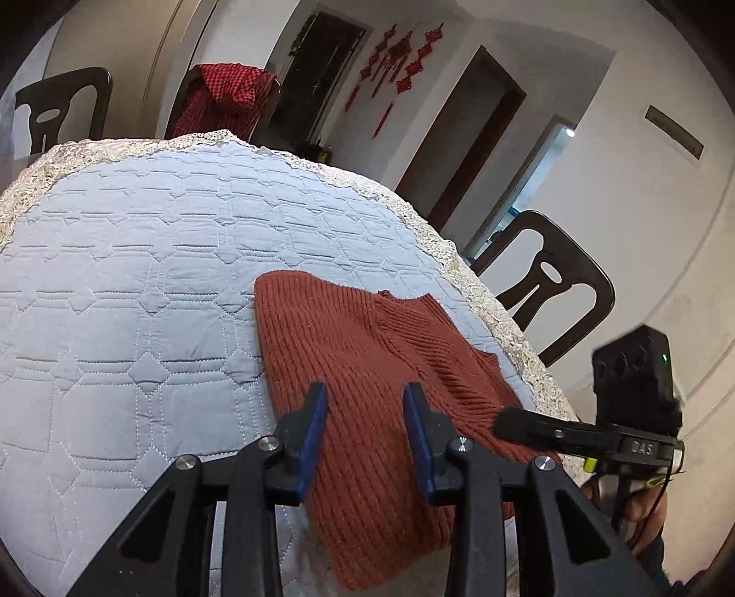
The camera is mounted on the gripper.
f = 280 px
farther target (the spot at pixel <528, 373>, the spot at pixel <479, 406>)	spot at pixel <528, 373>
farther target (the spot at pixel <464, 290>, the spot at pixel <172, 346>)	spot at pixel <464, 290>
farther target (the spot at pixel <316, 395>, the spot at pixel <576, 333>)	spot at pixel <576, 333>
